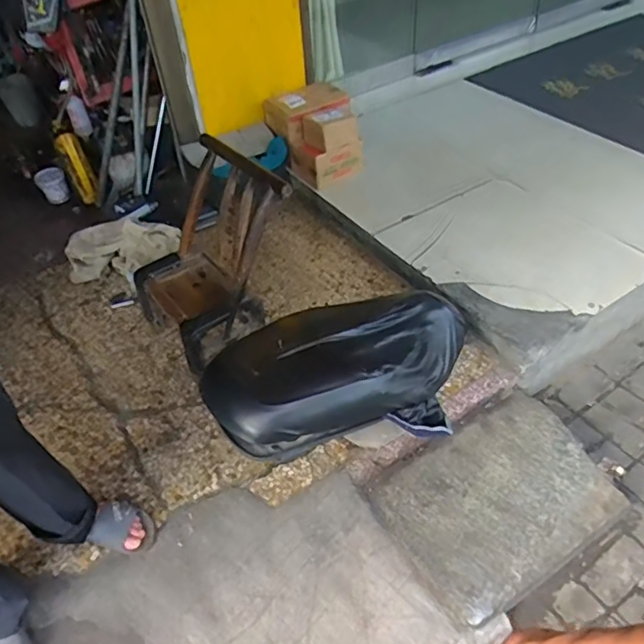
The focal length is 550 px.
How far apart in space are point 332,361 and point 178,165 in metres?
1.68

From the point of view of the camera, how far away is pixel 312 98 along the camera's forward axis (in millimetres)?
2324

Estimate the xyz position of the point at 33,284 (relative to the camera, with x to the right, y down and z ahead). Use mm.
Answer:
(-1089, -140, 2091)

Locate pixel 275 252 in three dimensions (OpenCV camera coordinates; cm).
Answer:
(-18.0, -27.2, 215.7)

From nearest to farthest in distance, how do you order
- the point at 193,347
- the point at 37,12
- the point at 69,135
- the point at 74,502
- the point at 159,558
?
1. the point at 74,502
2. the point at 159,558
3. the point at 193,347
4. the point at 37,12
5. the point at 69,135

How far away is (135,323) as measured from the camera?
1.92m

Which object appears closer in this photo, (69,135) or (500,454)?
(500,454)

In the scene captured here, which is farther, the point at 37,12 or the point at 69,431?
the point at 37,12

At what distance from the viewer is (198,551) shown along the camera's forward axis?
131.4cm

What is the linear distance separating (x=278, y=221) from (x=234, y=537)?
4.489ft

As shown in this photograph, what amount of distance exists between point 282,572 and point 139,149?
6.332 ft

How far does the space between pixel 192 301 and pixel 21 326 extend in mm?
728

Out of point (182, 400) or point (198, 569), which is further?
point (182, 400)

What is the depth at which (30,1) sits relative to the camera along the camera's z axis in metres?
1.89

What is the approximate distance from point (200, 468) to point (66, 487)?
1.257ft

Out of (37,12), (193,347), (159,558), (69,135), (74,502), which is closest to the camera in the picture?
(74,502)

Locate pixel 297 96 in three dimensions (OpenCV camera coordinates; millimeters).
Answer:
(-104, -945, 2319)

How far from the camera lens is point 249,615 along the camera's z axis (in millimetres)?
1248

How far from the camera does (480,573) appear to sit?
1302 millimetres

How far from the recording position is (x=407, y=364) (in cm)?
128.4

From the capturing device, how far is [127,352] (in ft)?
5.94

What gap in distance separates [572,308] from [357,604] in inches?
43.13

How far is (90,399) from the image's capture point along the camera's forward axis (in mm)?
1678
